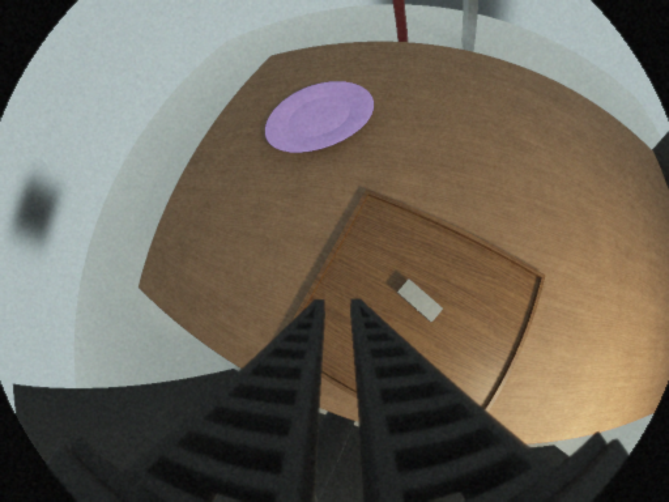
Pixel (488, 254) and pixel (341, 483): which is further from the camera?
Pixel (341, 483)

Tell me if pixel (366, 133) is beyond 20 centimetres from the camera.
Yes

Taking depth into account, what's the distance between the plate @ (319, 117) and the tray @ (450, 272)? Roughly is fine. Spell it out.
Thirty-nine centimetres

